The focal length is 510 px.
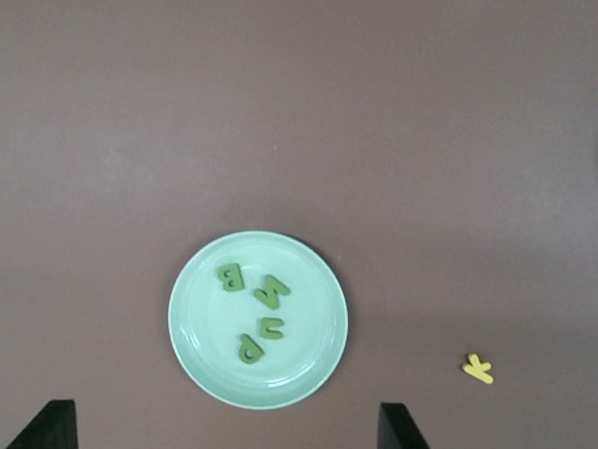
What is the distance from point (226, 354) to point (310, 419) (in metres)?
0.122

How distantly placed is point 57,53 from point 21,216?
197mm

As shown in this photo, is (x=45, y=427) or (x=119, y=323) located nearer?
(x=45, y=427)

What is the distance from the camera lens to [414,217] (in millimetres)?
578

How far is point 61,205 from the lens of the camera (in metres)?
0.590

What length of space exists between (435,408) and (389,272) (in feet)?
0.537

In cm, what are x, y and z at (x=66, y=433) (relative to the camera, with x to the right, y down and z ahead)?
(-6.5, 5.9, 13.7)

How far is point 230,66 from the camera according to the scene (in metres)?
0.577

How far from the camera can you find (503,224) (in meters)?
0.576

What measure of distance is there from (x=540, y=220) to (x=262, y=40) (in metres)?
0.362

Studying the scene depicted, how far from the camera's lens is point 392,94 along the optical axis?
0.573 meters

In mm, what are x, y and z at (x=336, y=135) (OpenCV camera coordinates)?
(41, -98, 577)

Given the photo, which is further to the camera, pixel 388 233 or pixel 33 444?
pixel 388 233

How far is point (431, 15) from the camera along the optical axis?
1.867ft

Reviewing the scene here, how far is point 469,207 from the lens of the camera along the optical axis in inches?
22.68

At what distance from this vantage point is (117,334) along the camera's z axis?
23.38 inches

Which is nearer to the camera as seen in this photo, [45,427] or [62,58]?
[45,427]

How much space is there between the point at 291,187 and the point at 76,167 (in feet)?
0.838

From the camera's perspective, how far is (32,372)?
599 millimetres

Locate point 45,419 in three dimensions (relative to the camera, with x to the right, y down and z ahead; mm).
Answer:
(-67, 51, 129)

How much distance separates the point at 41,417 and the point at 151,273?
0.472 metres
